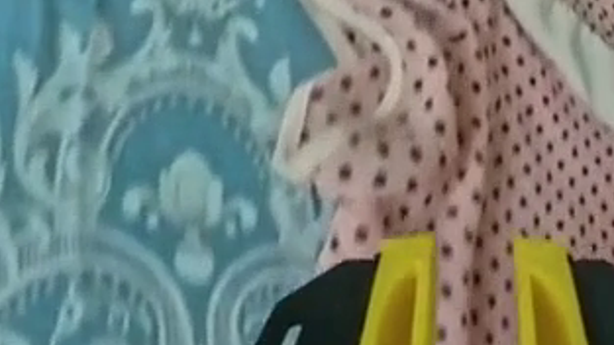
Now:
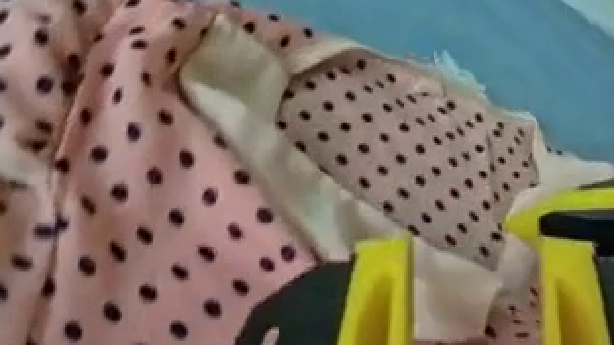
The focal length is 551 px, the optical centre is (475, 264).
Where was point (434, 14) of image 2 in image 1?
out of view
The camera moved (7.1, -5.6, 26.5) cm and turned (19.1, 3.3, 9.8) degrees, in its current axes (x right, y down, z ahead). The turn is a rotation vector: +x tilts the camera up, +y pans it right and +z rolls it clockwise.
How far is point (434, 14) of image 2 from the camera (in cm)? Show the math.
Same point in image 1: out of view, so can't triangulate
Depth by eye ≈ 54.1 cm
